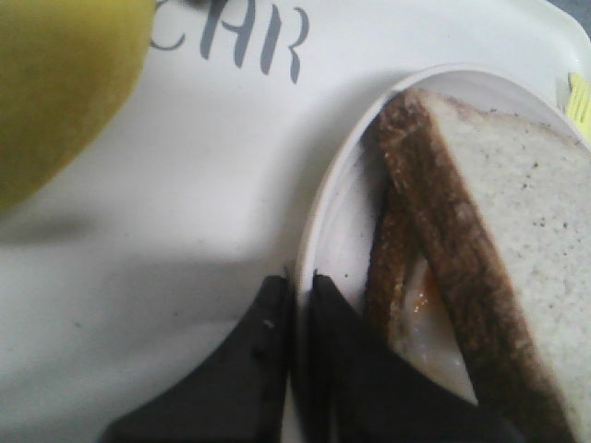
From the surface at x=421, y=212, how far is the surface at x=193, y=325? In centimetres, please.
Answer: Around 7.0 cm.
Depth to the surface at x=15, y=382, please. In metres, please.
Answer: Somewhere near 0.094 m.
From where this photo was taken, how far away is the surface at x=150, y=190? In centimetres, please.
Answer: 11.8 cm from the camera.
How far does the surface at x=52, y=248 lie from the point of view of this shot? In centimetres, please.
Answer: Close to 10.2 cm.
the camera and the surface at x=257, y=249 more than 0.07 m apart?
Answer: yes
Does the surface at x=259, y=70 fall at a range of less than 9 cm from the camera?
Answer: no
